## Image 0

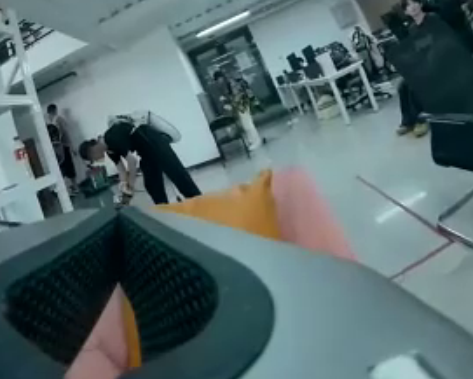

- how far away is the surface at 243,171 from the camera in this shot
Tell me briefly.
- Roughly 3.89 metres.
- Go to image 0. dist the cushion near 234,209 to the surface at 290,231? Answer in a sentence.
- I get 0.13 metres.
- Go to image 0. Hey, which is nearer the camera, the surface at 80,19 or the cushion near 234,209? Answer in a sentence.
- Pretty sure it's the cushion near 234,209.
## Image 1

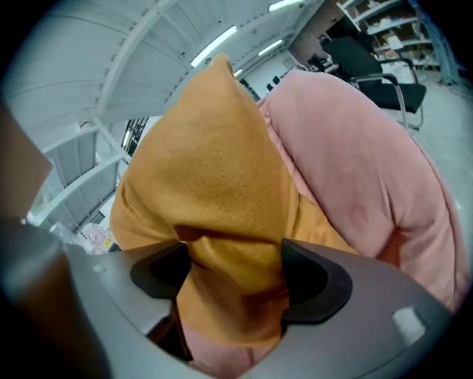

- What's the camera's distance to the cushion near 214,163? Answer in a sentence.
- The camera is 0.07 metres from the cushion near 214,163.
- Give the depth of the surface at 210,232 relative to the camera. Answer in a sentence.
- The camera is 0.07 metres from the surface at 210,232.
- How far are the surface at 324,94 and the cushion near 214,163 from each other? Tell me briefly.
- Best guess: 0.17 metres.
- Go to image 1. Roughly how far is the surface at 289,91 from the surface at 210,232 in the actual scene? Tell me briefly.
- About 0.23 metres, straight-line.
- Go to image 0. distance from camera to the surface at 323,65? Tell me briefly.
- Estimated at 3.86 metres.
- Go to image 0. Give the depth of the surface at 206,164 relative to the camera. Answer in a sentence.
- I'd estimate 4.75 metres.
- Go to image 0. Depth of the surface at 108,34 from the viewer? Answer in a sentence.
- Its depth is about 3.38 metres.
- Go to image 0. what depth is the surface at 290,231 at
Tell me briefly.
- Estimated at 0.63 metres.
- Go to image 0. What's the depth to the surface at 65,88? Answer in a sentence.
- The depth is 3.99 metres.
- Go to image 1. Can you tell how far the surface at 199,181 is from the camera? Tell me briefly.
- 0.07 metres or so.
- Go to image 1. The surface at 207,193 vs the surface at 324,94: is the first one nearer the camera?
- Yes.
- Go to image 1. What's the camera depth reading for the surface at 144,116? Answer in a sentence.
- It's 1.97 metres away.
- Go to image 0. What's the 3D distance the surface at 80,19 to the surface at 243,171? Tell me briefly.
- Somewhere around 3.14 metres.
